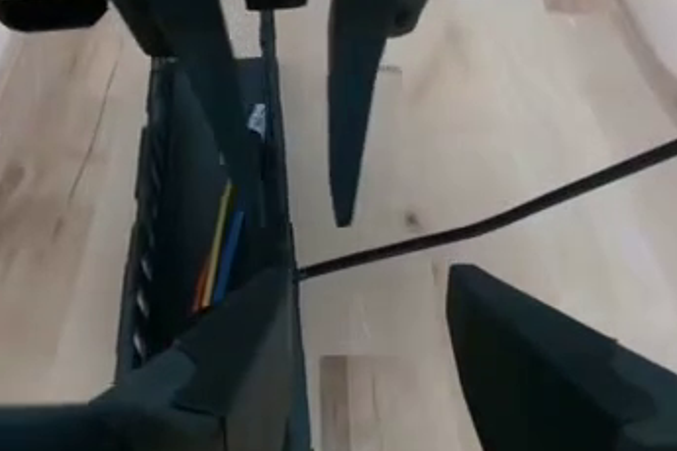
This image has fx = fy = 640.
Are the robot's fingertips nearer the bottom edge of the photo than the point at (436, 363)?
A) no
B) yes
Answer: A)
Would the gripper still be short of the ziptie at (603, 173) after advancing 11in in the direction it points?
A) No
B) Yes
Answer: A)
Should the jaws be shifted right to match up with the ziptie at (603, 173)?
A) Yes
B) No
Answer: A)
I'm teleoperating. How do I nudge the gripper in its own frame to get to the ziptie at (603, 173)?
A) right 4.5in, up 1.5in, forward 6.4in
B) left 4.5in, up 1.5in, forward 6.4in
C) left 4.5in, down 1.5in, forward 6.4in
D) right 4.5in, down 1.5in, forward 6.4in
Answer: D)
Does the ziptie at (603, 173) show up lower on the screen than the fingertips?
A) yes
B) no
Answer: B)
